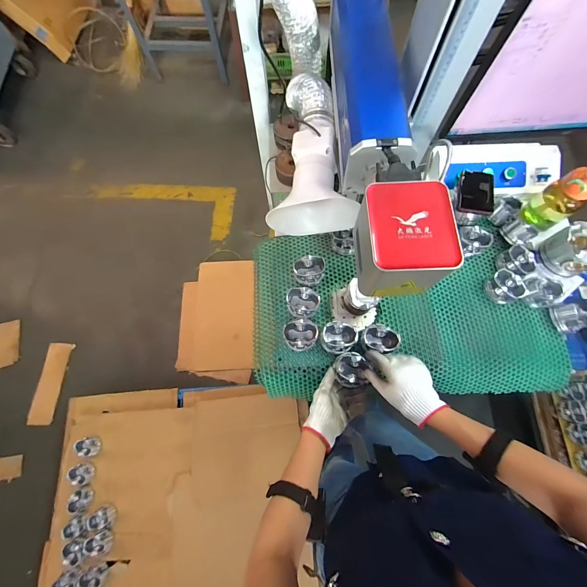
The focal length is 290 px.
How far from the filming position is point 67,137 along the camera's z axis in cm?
197.1

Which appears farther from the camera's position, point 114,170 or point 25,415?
point 114,170

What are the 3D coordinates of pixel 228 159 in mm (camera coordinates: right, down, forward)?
(-542, -1123, 2388)

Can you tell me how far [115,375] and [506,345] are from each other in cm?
168.3

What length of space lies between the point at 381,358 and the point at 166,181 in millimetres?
2422

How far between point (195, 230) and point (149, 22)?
1.360 m

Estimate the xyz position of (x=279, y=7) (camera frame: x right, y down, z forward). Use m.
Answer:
(-0.029, -0.591, 0.590)

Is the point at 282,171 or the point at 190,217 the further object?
the point at 190,217

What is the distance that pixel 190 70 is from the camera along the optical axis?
6.567ft

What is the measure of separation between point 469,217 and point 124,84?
2.434m

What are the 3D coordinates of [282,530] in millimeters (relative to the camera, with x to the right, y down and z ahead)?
(-15, 323, 389)

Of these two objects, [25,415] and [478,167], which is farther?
[25,415]

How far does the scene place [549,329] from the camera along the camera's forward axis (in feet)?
2.229

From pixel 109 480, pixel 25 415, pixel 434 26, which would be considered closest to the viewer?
pixel 434 26

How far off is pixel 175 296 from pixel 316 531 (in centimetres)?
141.9

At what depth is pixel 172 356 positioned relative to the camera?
1.558 m

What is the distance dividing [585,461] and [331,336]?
115.0cm

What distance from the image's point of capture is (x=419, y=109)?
1.668 feet

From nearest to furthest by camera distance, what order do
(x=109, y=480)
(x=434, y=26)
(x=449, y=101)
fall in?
1. (x=434, y=26)
2. (x=449, y=101)
3. (x=109, y=480)

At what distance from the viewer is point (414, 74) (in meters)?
0.482

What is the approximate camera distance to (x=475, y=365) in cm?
65.7

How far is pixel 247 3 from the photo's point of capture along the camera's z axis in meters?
0.488

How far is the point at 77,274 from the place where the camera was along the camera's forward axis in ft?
5.073
